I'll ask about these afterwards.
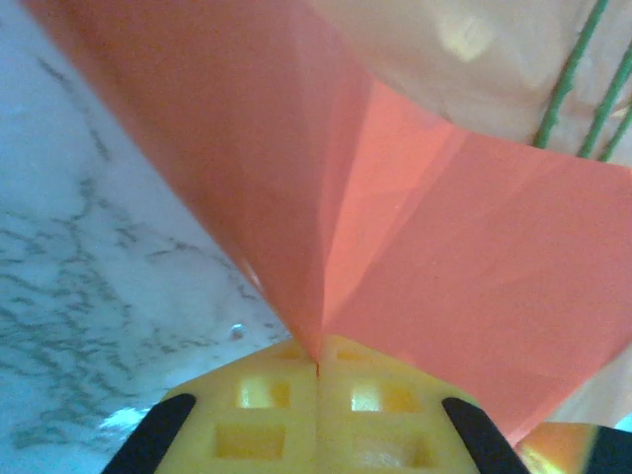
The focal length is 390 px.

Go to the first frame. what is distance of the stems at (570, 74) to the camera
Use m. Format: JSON {"result_m": 0.186}
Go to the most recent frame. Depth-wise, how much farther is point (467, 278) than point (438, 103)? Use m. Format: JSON {"result_m": 0.026}
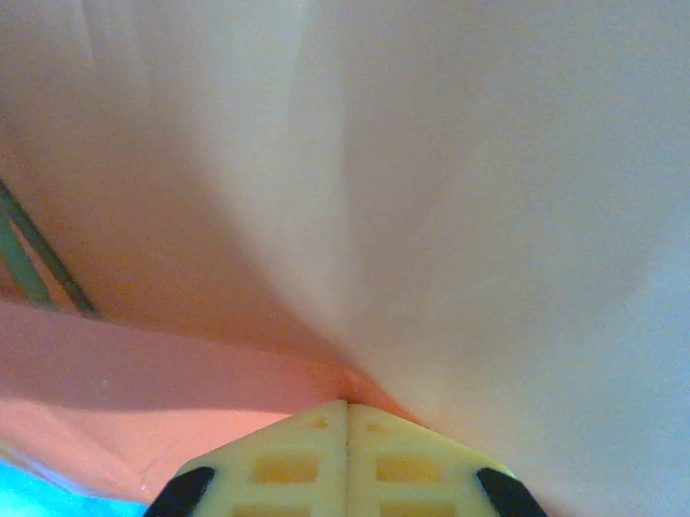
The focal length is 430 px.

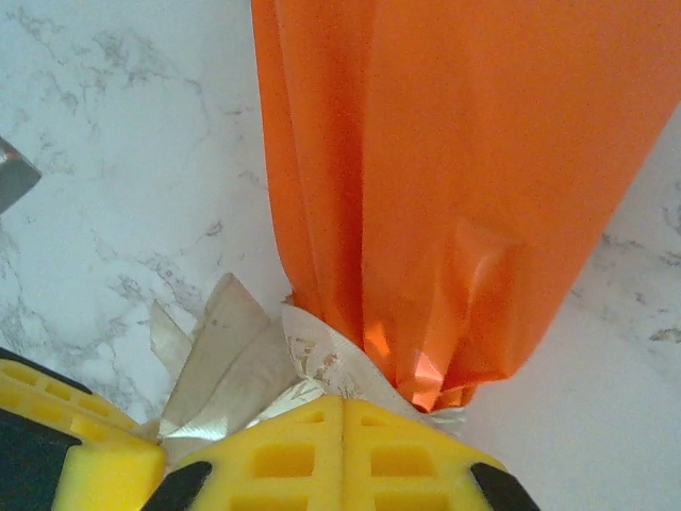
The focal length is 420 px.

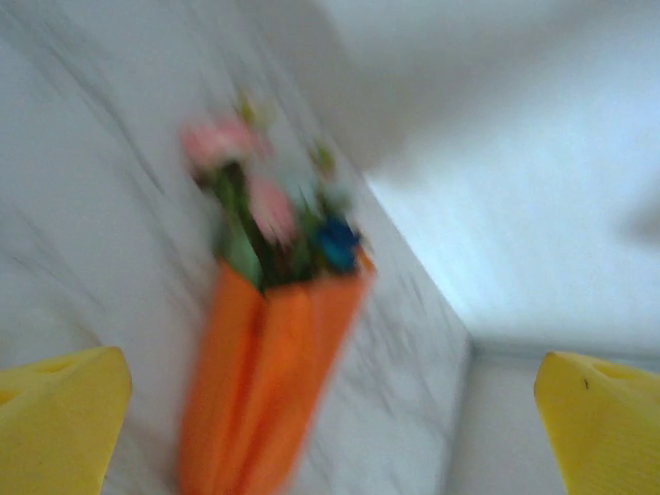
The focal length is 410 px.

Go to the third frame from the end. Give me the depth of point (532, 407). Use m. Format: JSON {"result_m": 0.076}
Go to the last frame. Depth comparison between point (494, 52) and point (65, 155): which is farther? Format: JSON {"result": "point (494, 52)"}
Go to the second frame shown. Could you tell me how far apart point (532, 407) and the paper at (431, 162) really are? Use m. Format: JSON {"result_m": 0.048}
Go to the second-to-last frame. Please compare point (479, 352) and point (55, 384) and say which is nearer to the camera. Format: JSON {"result": "point (55, 384)"}
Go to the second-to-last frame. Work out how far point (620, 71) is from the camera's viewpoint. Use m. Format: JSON {"result_m": 0.145}
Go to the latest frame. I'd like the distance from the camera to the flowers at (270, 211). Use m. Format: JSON {"result_m": 0.393}
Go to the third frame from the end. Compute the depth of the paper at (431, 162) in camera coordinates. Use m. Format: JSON {"result_m": 0.062}
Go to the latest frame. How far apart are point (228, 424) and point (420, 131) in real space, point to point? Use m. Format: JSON {"result_m": 0.392}
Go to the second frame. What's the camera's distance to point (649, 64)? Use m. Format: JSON {"result_m": 0.047}
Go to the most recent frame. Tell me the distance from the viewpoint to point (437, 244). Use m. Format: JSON {"result_m": 0.678}
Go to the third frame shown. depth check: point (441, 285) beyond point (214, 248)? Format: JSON {"result": false}
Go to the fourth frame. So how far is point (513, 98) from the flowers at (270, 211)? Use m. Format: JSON {"result_m": 0.282}
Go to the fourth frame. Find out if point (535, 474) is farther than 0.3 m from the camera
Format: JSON {"result": true}
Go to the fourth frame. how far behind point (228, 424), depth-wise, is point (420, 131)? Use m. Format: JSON {"result_m": 0.178}
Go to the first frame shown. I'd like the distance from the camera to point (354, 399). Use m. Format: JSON {"result_m": 0.071}
